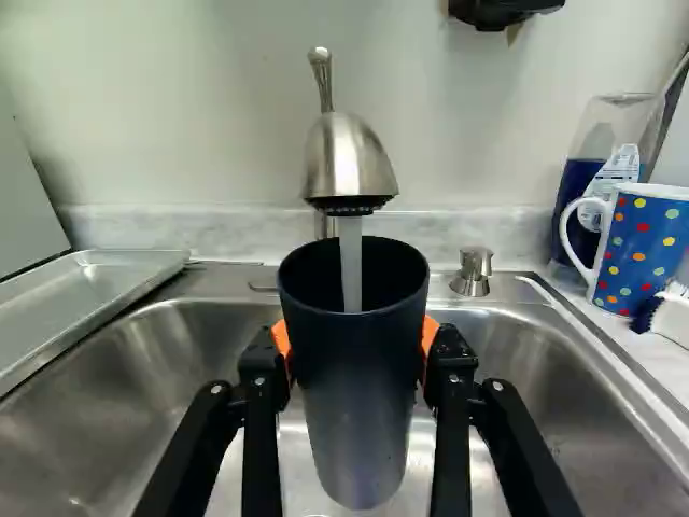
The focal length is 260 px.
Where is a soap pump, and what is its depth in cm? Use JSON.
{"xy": [473, 273], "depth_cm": 34.8}
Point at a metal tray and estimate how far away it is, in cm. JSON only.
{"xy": [92, 292], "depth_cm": 38.5}
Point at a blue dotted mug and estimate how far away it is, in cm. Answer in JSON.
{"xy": [642, 252], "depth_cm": 27.4}
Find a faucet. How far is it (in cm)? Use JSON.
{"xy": [351, 162], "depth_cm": 12.2}
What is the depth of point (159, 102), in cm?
39.4
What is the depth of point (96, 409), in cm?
26.2
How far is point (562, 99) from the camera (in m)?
0.349
